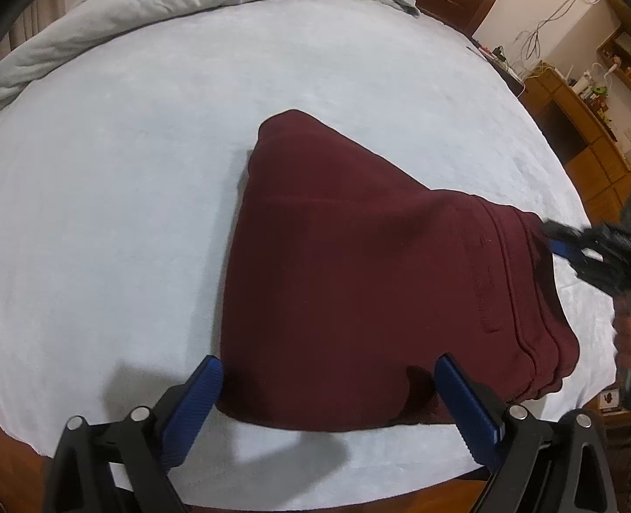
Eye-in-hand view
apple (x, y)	no apple visible
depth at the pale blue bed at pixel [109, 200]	18.0 centimetres
